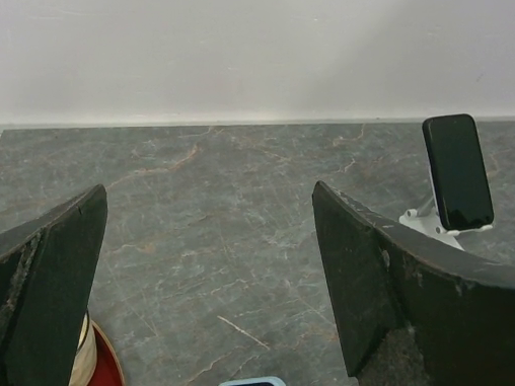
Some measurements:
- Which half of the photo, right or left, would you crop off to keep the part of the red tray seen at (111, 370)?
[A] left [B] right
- [B]
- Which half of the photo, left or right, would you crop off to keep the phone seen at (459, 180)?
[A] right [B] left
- [B]
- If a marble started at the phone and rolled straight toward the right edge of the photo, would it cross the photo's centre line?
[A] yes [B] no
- [B]
